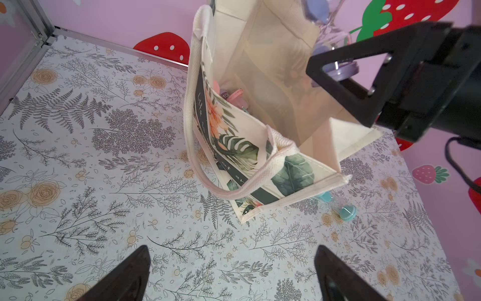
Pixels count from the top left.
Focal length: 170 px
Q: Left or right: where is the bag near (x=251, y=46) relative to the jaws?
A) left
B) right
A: B
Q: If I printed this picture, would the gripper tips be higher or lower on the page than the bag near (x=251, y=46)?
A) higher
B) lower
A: B
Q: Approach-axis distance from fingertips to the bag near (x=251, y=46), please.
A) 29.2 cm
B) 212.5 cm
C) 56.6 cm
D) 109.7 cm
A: A
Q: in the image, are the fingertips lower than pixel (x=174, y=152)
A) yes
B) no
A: A
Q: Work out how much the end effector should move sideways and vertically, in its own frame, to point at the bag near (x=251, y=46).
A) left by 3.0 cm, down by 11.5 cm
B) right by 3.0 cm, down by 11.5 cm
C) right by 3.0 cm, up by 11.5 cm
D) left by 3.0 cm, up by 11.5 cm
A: C
